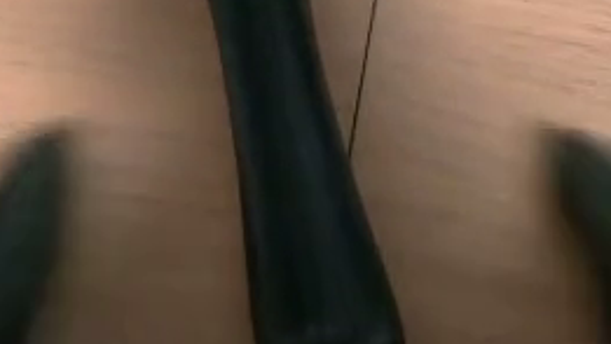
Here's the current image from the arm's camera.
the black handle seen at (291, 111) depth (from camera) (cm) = 13.3
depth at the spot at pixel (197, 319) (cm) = 13.1
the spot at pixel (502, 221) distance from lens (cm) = 13.9
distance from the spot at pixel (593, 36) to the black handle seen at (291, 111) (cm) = 6.3
